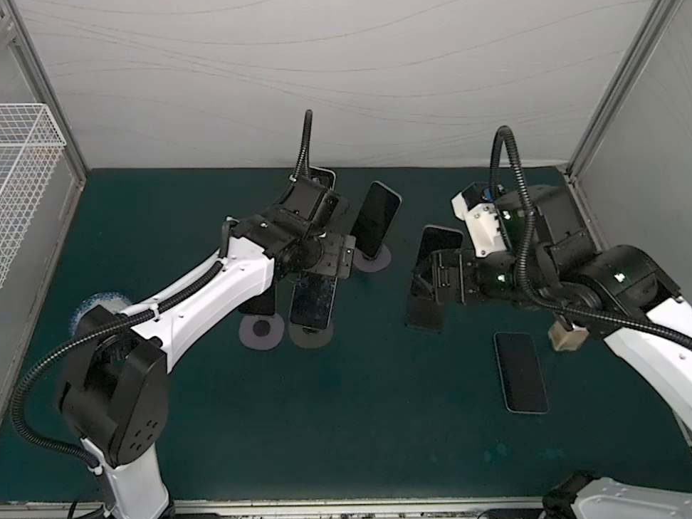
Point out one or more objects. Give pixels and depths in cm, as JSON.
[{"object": "grey round stand", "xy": [307, 337], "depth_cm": 97.0}, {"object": "centre cracked phone", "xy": [315, 307], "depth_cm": 91.6}, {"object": "black stand", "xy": [426, 312], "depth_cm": 101.6}, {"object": "grey round stand", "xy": [260, 331], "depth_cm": 98.1}]
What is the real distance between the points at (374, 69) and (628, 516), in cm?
81.6
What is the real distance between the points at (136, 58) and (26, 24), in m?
0.201
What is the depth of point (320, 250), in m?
0.758
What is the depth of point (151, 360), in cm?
45.3
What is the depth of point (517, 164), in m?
0.514
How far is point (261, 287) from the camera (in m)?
0.608
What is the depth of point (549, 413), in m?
0.871
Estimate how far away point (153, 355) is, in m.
0.461
